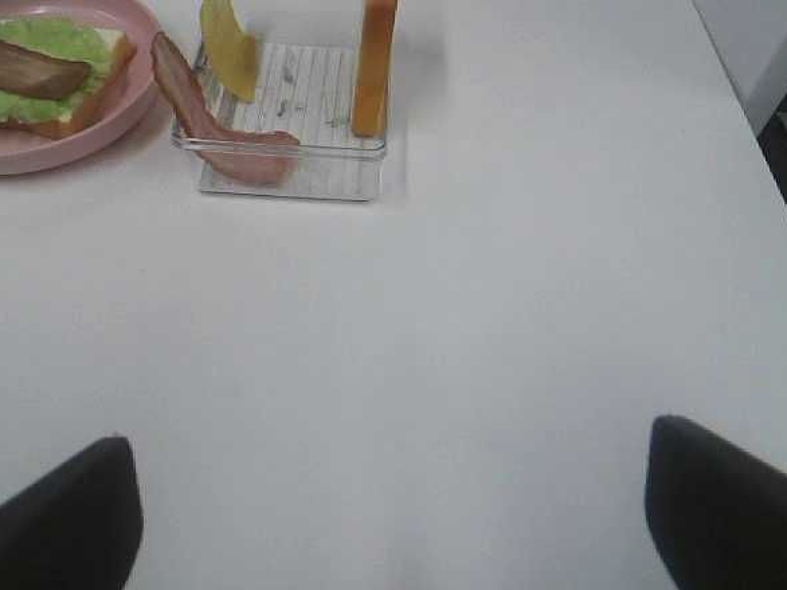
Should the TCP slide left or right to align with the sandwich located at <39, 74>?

The sandwich located at <39, 74> is positioned to the gripper's left.

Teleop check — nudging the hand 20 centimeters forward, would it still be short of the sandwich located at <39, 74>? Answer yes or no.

Yes

